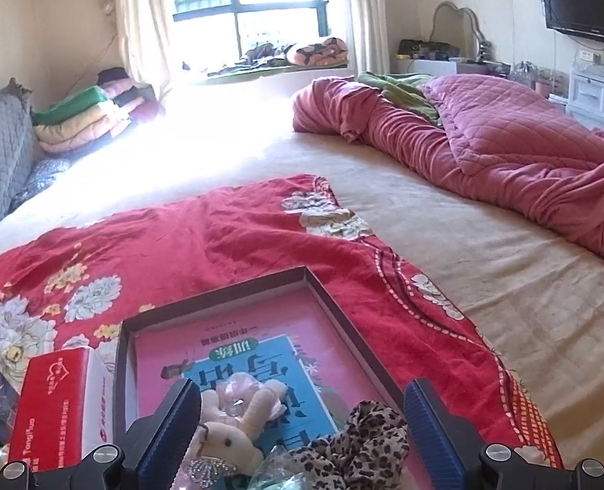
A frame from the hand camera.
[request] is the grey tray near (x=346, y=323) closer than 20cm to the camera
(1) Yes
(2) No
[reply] (2)
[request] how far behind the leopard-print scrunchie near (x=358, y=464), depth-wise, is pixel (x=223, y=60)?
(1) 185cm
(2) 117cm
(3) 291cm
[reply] (3)
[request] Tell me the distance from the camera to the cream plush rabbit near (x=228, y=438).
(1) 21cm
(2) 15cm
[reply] (1)
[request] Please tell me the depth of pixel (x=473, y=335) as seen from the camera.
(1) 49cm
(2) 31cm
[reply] (2)
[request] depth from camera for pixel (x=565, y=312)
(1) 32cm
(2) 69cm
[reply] (1)
